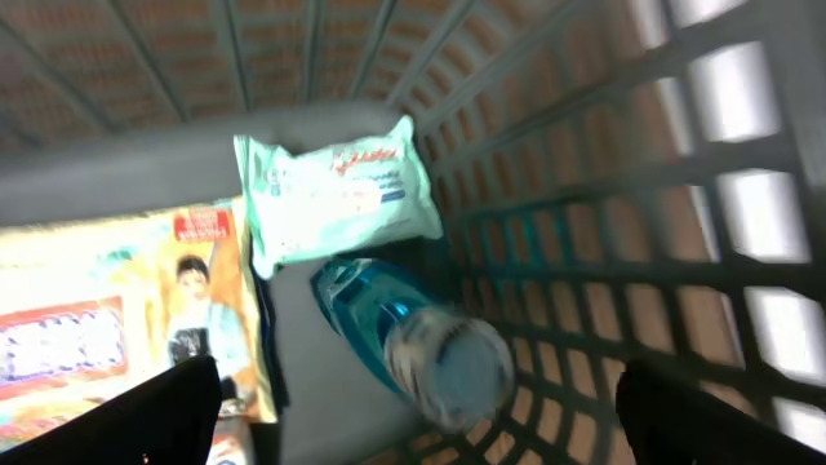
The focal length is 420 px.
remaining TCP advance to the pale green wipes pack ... 162 mm
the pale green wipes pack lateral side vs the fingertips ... Left
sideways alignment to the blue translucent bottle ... 9 mm to the right
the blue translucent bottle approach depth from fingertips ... 18 mm
